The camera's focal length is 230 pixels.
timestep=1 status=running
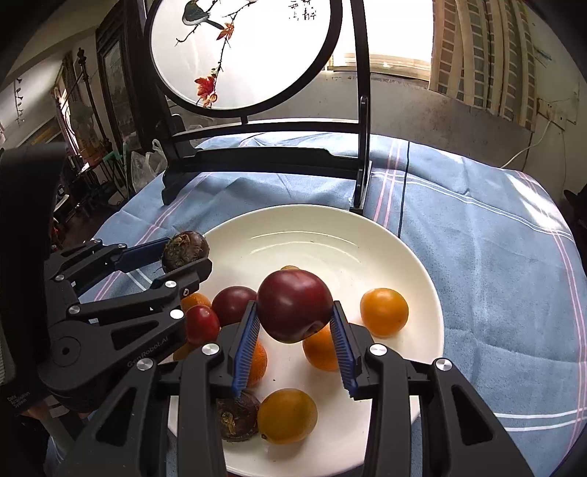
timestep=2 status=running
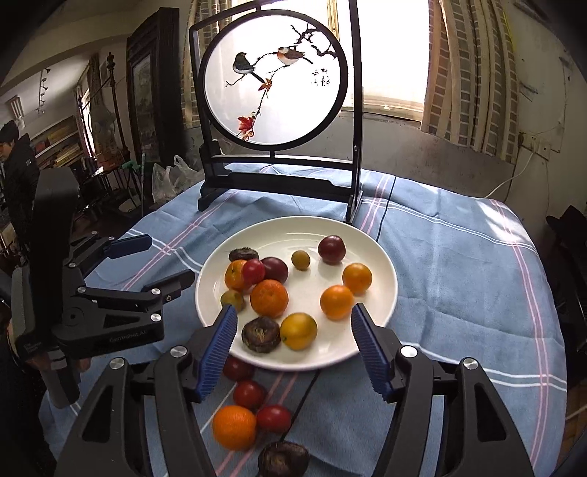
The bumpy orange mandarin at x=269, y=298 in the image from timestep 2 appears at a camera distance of 24.3 cm.
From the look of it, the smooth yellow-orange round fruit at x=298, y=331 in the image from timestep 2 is 20.7 cm from the camera.
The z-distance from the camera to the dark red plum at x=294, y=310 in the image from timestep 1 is 10.0 cm.
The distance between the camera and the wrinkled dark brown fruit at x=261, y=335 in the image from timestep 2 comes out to 21.7 cm.
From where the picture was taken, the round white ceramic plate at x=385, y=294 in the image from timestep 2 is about 25.1 cm away.
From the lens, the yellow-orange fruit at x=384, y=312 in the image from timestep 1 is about 15.1 cm away.
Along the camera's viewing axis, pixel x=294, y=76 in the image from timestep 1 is 21.8 cm out.
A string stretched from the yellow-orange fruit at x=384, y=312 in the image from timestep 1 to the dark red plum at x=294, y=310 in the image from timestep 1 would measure 8.4 cm.
